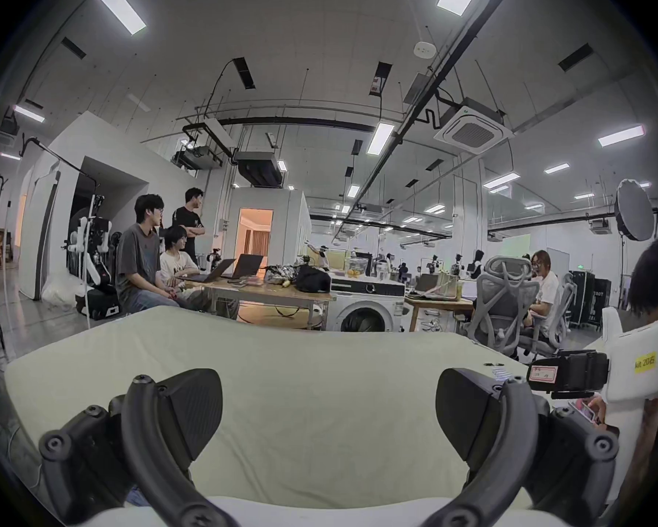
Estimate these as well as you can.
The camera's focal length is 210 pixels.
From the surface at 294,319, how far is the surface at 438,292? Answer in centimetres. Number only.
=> 123.7
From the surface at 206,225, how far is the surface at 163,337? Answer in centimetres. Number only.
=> 564.5
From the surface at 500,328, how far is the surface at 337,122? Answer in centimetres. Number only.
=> 414.2
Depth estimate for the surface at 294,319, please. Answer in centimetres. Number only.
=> 171.8
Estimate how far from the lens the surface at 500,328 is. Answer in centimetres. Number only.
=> 101.3
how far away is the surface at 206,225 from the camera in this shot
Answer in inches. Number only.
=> 209.3
